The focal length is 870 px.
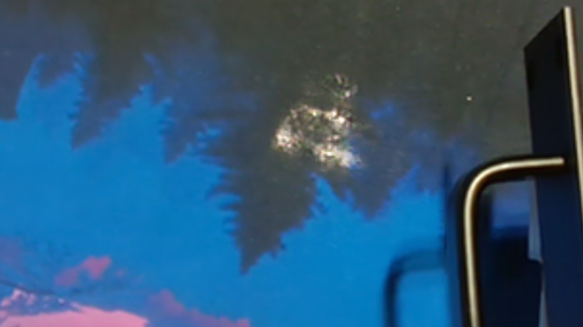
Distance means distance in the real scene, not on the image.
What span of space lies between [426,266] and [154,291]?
0.12m

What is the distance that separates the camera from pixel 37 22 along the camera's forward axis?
15.21 inches

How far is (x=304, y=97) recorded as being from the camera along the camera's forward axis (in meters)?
0.38

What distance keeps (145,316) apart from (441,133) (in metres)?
0.15

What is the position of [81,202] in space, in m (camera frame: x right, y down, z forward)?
(-0.090, 0.017, 0.379)

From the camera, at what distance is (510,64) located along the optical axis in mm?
381

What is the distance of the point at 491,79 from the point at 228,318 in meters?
0.15

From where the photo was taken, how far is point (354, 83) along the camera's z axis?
38.3 cm

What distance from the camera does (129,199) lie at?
379mm

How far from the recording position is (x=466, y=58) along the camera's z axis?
382mm

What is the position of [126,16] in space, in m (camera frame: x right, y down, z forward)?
(-0.072, -0.064, 0.386)

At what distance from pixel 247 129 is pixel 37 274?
0.355 feet

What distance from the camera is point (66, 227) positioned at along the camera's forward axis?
0.38m

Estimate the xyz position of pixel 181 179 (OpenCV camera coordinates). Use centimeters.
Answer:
(-4.7, 0.7, 38.0)

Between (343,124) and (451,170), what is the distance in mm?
51

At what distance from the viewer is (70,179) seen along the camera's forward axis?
0.38m

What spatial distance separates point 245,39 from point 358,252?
0.348 ft

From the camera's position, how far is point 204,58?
1.261ft
